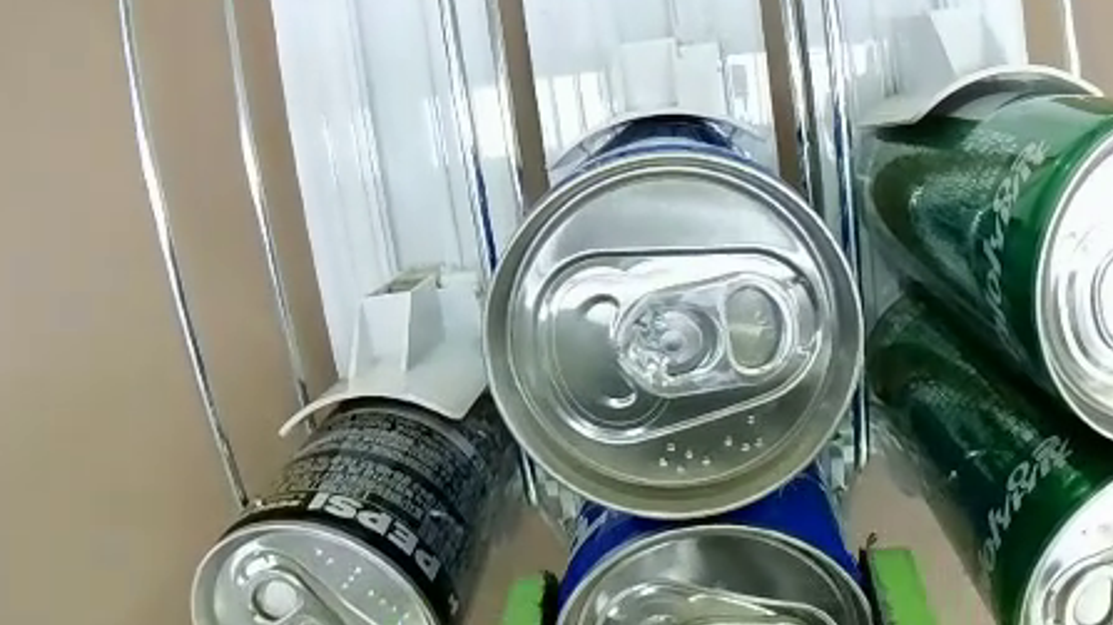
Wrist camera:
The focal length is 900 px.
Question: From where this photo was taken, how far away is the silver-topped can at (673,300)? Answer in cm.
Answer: 11.7 cm.

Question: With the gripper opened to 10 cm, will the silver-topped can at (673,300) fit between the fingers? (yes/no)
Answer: Yes.

